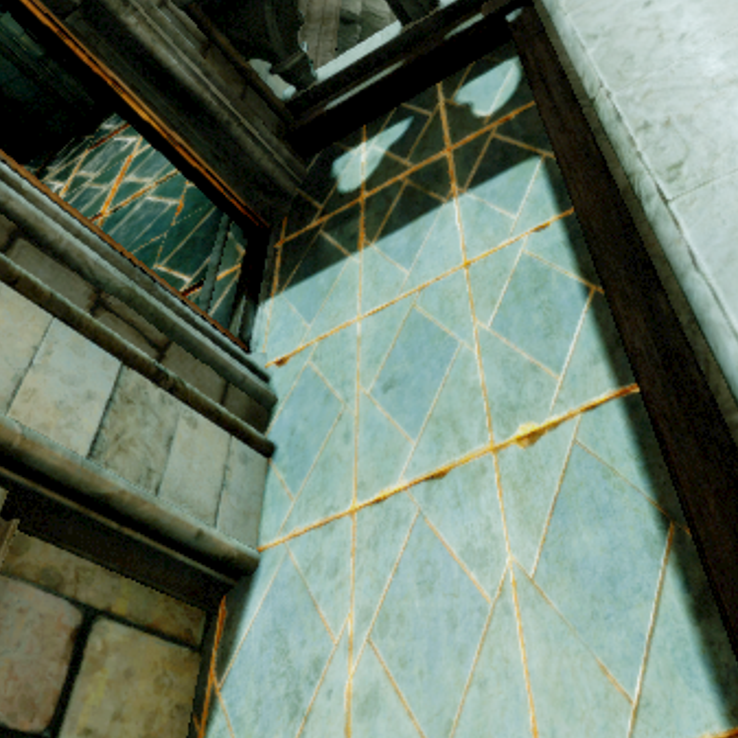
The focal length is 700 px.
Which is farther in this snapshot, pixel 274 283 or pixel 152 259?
pixel 152 259

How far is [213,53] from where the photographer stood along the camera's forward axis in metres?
4.44

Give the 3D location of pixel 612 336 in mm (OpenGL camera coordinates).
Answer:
(893, 122, -2467)

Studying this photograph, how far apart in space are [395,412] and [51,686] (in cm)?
136

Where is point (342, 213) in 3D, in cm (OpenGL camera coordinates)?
(-14, 94, -418)

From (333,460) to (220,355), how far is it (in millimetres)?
713

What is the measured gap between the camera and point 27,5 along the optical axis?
353 cm

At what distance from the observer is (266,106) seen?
4.78m

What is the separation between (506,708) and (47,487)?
5.05 ft

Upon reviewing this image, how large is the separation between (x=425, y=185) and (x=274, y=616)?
2.24 metres

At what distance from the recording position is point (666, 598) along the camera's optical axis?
1.90 m

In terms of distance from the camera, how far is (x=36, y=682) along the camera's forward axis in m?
2.35

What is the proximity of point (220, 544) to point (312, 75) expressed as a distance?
3257 mm

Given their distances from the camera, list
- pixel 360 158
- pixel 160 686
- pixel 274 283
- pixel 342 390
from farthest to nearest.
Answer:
pixel 360 158 → pixel 274 283 → pixel 342 390 → pixel 160 686

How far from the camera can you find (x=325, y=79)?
15.3 feet

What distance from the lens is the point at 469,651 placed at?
2207mm

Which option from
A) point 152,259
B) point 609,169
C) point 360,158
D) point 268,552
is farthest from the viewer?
point 152,259

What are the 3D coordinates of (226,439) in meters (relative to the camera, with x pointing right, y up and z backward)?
(-0.55, -0.26, -3.13)

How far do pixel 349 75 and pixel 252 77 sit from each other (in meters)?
0.63

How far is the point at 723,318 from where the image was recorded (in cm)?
77

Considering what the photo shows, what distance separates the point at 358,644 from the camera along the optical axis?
2479 millimetres

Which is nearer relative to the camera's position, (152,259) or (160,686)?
(160,686)
